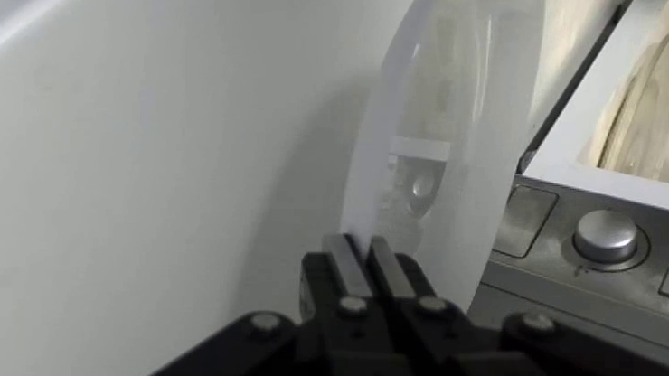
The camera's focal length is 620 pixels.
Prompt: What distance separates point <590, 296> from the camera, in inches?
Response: Roughly 14.9 in from the viewpoint.

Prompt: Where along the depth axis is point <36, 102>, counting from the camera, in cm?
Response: Approximately 15.4 cm.

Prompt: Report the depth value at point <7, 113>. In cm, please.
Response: It's 14.7 cm away.

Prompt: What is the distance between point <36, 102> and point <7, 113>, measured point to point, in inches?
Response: About 0.3 in, straight-line.

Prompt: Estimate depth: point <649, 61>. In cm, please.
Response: I'd say 55.3 cm.

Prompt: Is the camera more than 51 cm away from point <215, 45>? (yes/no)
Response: no

